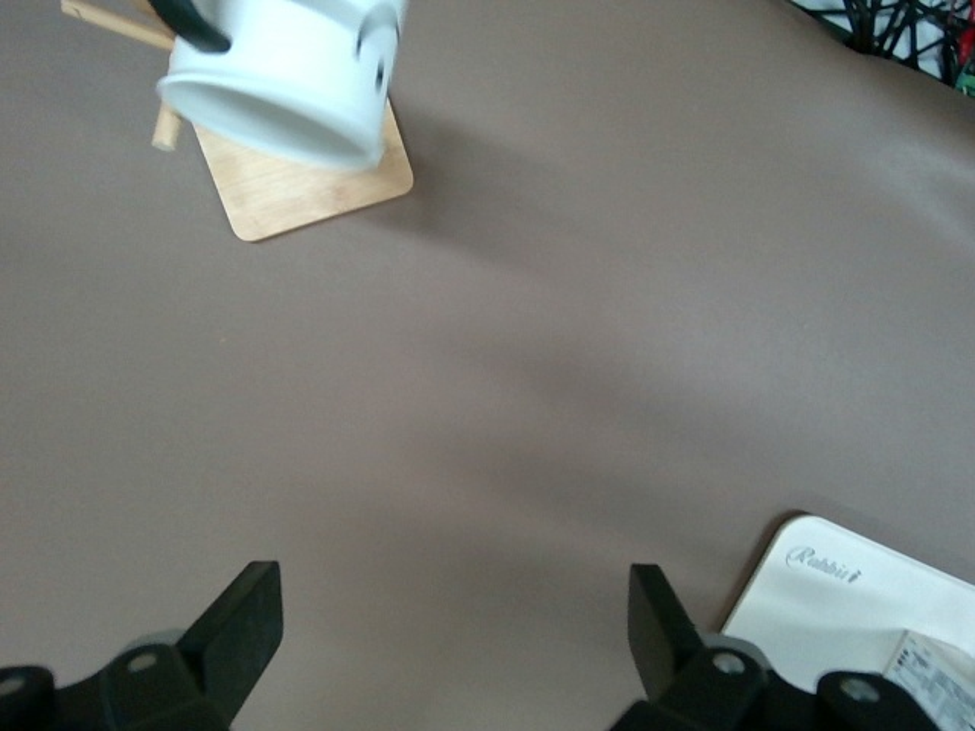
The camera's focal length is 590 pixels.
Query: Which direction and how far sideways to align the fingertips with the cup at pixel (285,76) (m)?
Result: Seen from the wrist camera, the cup at pixel (285,76) is offset from the fingertips by 0.070 meters to the left.
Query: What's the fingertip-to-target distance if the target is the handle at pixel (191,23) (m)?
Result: From the end effector fingertips to the handle at pixel (191,23) it is 0.218 meters.
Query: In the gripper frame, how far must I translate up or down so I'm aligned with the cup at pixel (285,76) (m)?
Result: In the gripper frame, the vertical correction needed to align with the cup at pixel (285,76) is 0.171 meters up.
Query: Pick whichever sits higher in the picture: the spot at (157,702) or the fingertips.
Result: The fingertips are higher in the picture.
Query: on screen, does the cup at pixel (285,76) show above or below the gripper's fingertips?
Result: The cup at pixel (285,76) appears above the gripper's fingertips in the 2D image.
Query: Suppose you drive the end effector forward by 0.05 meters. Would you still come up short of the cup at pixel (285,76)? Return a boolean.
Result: true
